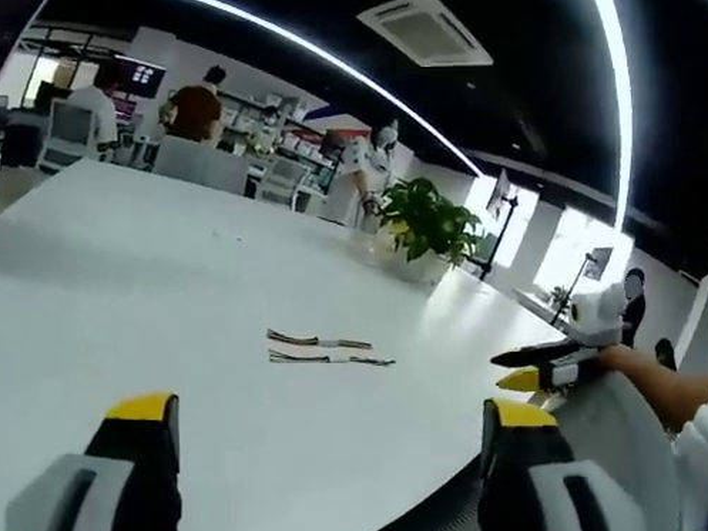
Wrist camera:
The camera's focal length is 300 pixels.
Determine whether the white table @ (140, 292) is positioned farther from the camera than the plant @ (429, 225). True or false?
false

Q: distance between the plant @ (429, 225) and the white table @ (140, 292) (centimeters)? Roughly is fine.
79 centimeters

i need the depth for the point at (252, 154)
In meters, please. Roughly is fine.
4.03 meters

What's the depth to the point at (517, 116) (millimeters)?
3416 millimeters

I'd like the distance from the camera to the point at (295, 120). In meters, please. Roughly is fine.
5.31 meters

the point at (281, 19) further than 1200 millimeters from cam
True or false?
true

